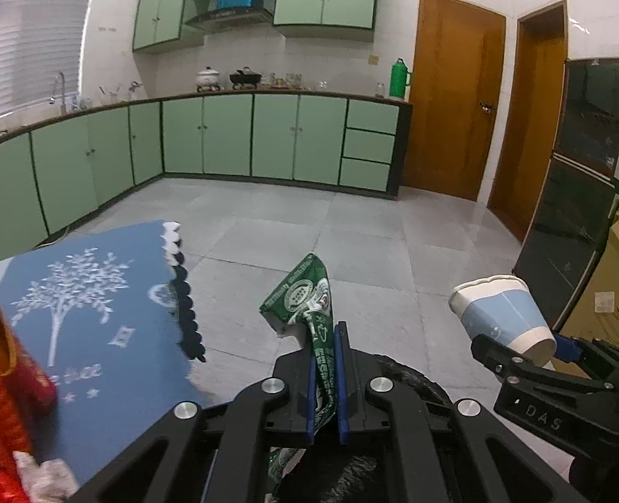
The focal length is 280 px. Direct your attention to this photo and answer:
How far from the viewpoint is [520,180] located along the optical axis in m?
1.963

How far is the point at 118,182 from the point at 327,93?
1711 mm

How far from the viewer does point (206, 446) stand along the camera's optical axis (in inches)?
2.49

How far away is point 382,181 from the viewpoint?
6.694ft

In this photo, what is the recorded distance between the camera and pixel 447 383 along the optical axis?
73.0 cm

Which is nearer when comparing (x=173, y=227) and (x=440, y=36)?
(x=173, y=227)

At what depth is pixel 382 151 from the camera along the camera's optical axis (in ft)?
6.327

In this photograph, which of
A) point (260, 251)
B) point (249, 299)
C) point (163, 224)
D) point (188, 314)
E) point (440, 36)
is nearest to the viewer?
point (163, 224)

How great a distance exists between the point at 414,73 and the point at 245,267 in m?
2.153

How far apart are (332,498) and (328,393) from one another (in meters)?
0.562

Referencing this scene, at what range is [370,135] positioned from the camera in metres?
1.889

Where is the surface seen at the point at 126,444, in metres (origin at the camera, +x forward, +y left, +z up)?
(0.134, 0.133, -0.134)

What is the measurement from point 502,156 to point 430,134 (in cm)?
71.6

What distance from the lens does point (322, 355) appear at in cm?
9.8

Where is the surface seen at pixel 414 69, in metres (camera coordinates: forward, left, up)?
(1.978, -0.887, 1.598)

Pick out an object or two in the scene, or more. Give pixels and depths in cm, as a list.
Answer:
- black-lined bin [349,487]: 44.3 cm
- counter [279,93]: 186.3 cm
- flattened green carton [309,297]: 11.2 cm

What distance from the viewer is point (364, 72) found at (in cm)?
209.6

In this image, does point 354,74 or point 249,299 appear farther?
point 354,74
